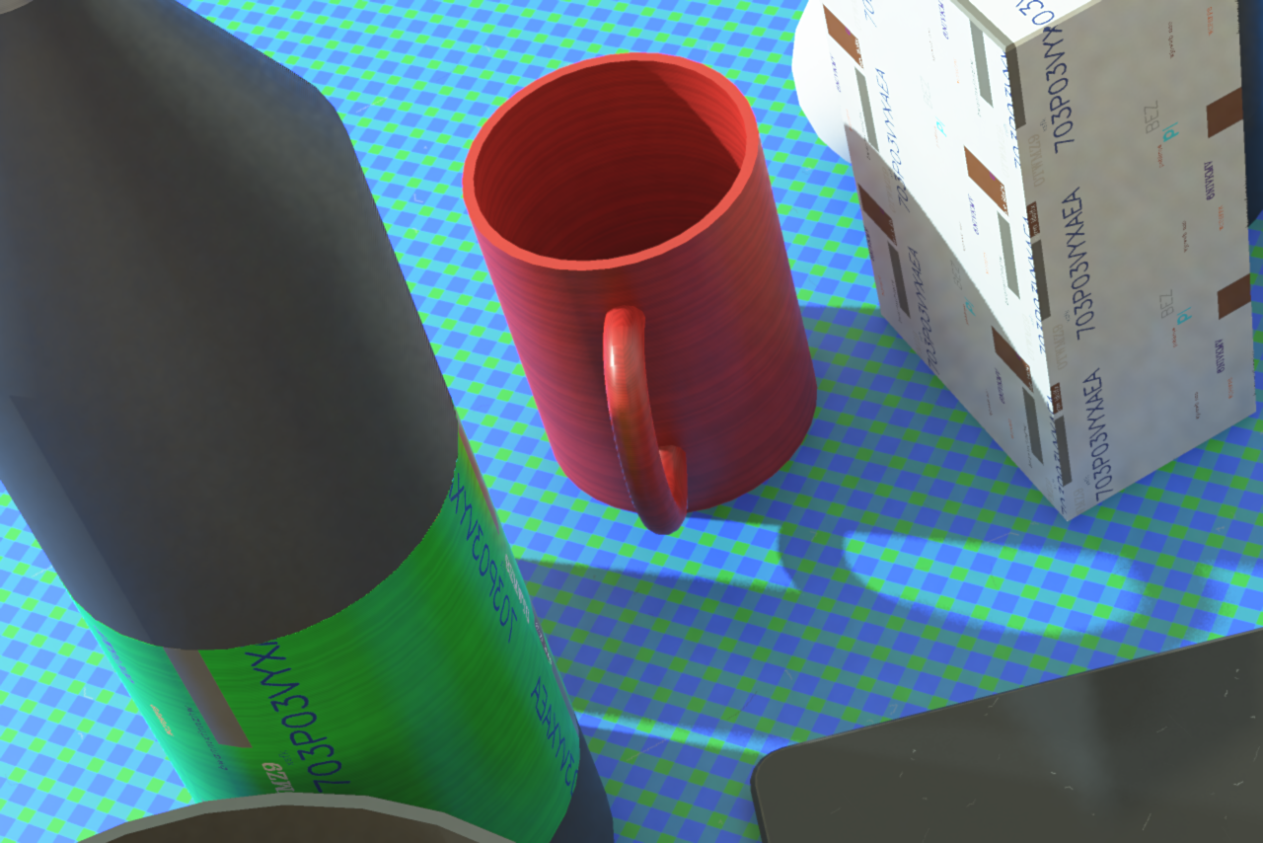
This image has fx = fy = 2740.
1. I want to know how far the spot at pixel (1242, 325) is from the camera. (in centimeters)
roughly 68.9 centimetres
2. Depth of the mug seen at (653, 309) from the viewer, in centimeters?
roughly 67.4 centimetres
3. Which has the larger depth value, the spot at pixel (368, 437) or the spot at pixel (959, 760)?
the spot at pixel (959, 760)
